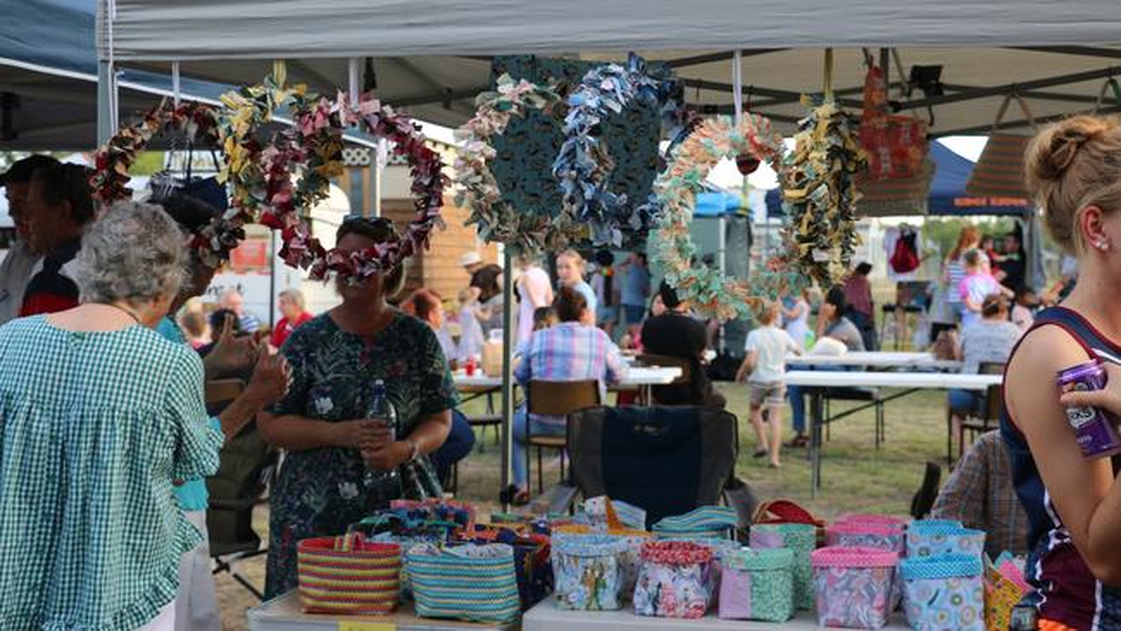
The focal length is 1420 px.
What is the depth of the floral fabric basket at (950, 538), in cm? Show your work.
Opposite edges: (905, 539), (986, 536)
True span: about 17.1 cm
Span in the image = sqrt((986 - 905)^2 + (539 - 536)^2) = 81 px
Depth = focal length * true span / span in the image = 1420 * 17.1 / 81 = 299.8 cm
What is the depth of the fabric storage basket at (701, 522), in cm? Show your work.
Opposite edges: (652, 525), (739, 527)
True span: about 20.5 cm
Span in the image = sqrt((739 - 652)^2 + (527 - 525)^2) = 87 px
Depth = focal length * true span / span in the image = 1420 * 20.5 / 87 = 334.6 cm
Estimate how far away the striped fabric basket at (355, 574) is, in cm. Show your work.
Opposite edges: (297, 574), (402, 574)
True span: about 22.9 cm
Span in the image = 402 - 297 = 105 px
Depth = focal length * true span / span in the image = 1420 * 22.9 / 105 = 309.7 cm
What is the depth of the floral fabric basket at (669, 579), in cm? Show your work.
Opposite edges: (635, 582), (716, 582)
True span: about 16.8 cm
Span in the image = 716 - 635 = 81 px
Depth = focal length * true span / span in the image = 1420 * 16.8 / 81 = 294.5 cm
